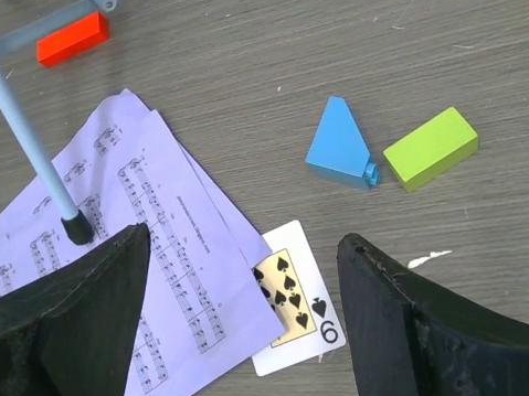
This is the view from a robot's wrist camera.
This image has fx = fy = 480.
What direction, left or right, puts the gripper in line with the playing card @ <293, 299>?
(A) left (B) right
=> B
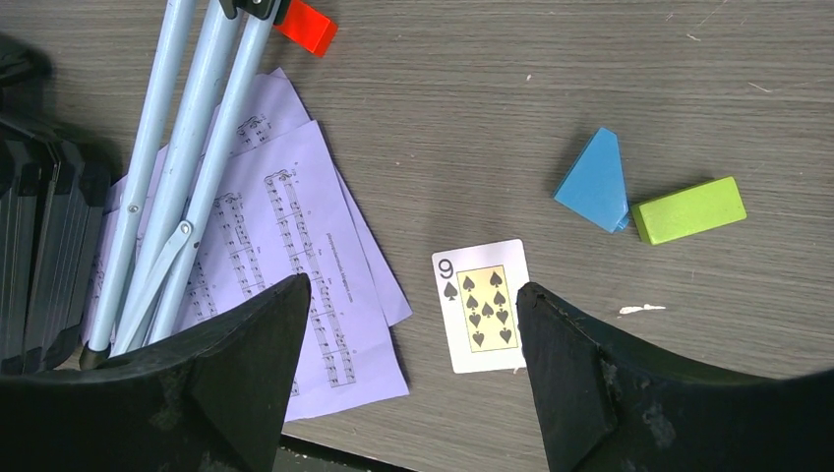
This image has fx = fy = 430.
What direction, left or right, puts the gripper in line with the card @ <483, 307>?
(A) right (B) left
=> A
